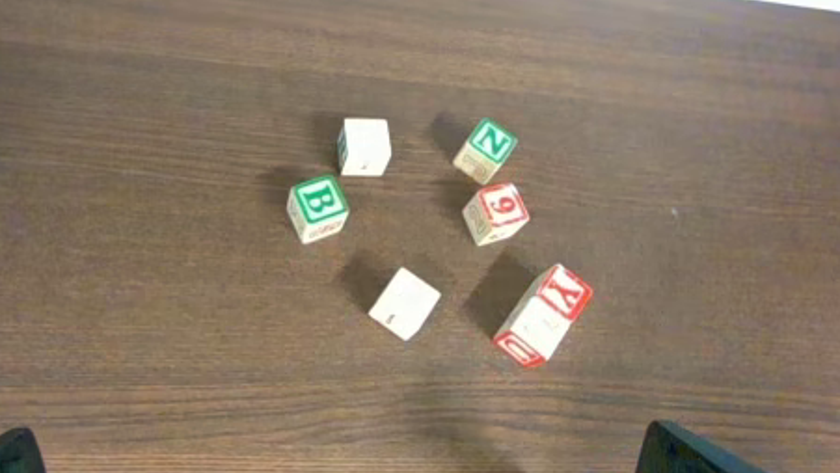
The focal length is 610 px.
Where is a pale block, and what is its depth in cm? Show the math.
Location: (405, 306)
Edges: (388, 329), (422, 280)
Span in the image = sqrt((422 - 388)^2 + (329 - 280)^2) = 60 px
Actual span ≈ 3.8 cm
Distance = focal length * actual span / span in the image = 610 * 3.8 / 60 = 38.6 cm
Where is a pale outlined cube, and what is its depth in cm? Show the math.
Location: (317, 205)
Edges: (289, 217), (344, 199)
Span in the image = sqrt((344 - 289)^2 + (217 - 199)^2) = 58 px
Actual span ≈ 3.9 cm
Distance = focal length * actual span / span in the image = 610 * 3.9 / 58 = 41.0 cm
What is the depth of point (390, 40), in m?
0.504
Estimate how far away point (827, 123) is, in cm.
56.6
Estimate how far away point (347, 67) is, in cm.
48.3
